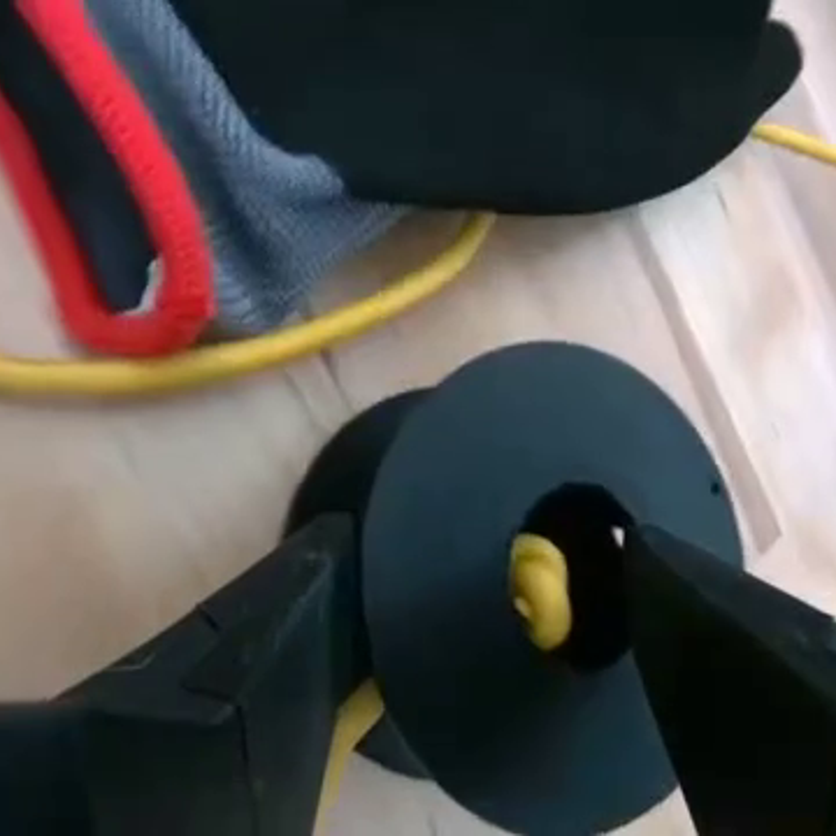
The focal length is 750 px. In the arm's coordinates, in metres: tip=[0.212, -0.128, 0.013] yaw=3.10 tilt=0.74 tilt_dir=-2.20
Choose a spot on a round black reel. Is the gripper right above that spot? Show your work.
Round black reel: at (474, 502)
Spot straight below the gripper: (494, 550)
Error right in the image: about -0.008 m
Error up in the image: about 0.006 m
Image right, in the arm's axes = (cos(yaw), sin(yaw)) = (cos(3.10), sin(3.10)) = (-0.999, 0.042)
Image up, in the arm's axes = (-sin(yaw), cos(yaw)) = (-0.042, -0.999)
Move = error right * image right + error up * image up = -0.008 * (-0.999, 0.042) + 0.006 * (-0.042, -0.999) = (0.008, -0.006) m
New position = tip + move = (0.212, -0.128) + (0.008, -0.006) = (0.220, -0.134) m
Length of the move = sqrt(0.008^2 + (-0.006)^2) = 0.010 m
Lined up (within 0.02 m)? 0.010 < 0.02, so yes
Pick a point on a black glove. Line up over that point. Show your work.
Black glove: at (486, 94)
Spot straight below the gripper: (494, 550)
Error right in the image: about 0.004 m
Error up in the image: about 0.081 m
Image right, in the arm's axes = (cos(yaw), sin(yaw)) = (cos(3.10), sin(3.10)) = (-0.999, 0.042)
Image up, in the arm's axes = (-sin(yaw), cos(yaw)) = (-0.042, -0.999)
Move = error right * image right + error up * image up = 0.004 * (-0.999, 0.042) + 0.081 * (-0.042, -0.999) = (-0.007, -0.081) m
New position = tip + move = (0.212, -0.128) + (-0.007, -0.081) = (0.205, -0.209) m
Length of the move = sqrt((-0.007)^2 + (-0.081)^2) = 0.081 m
Lined up to begin with (within 0.02 m)? 0.081 >= 0.02, so no
